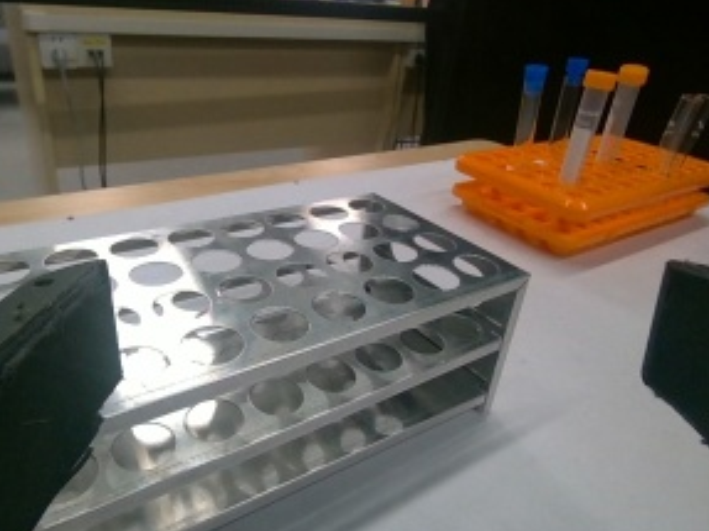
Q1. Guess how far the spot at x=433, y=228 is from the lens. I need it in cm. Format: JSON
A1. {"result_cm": 25.2}

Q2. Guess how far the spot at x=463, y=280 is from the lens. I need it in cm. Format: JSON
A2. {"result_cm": 21.2}

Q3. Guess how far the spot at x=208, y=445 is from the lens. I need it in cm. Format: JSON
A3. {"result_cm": 15.9}

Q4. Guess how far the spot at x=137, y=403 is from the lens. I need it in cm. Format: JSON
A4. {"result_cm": 12.5}

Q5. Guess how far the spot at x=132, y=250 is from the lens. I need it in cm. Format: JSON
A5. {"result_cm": 19.9}

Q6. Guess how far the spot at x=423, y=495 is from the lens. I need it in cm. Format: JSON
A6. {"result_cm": 20.8}

